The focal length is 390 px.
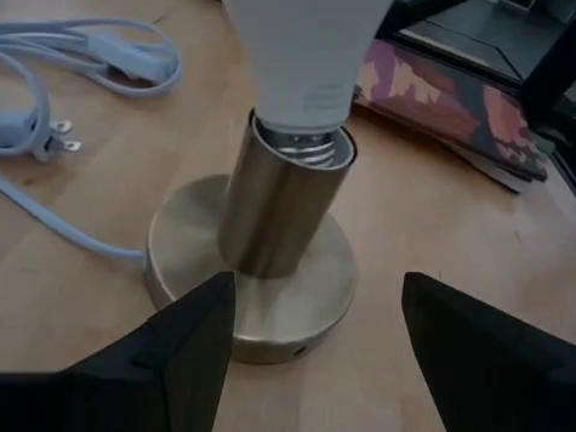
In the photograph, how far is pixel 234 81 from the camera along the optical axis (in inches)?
12.63

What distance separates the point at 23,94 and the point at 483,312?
0.860ft

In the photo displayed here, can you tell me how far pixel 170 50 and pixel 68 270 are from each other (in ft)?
0.673

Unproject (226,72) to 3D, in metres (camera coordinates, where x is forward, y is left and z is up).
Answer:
(0.328, 0.052, 0.120)

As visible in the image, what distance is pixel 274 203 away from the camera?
0.138 metres

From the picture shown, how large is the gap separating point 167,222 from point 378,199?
0.148 metres

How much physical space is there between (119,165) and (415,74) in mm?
307

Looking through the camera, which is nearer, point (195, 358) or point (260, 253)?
point (195, 358)

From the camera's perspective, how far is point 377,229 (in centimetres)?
24.3

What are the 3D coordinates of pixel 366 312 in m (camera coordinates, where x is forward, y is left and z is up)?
(0.194, -0.039, -0.048)

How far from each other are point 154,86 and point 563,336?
1.001 ft

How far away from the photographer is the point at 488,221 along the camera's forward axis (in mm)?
291

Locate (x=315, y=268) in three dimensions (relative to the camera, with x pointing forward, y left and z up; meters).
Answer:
(0.181, -0.013, -0.024)

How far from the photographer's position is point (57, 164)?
0.651ft

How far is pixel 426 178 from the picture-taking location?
30.6cm

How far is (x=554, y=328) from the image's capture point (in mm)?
230

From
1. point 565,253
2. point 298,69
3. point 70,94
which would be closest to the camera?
point 298,69

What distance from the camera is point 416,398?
169mm

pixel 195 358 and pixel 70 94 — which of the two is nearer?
pixel 195 358

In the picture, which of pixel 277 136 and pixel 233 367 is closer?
pixel 277 136

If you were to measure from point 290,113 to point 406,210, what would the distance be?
0.553 feet

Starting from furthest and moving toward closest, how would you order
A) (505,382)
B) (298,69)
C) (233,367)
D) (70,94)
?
(70,94) → (233,367) → (298,69) → (505,382)

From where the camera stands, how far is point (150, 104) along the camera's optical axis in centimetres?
26.1
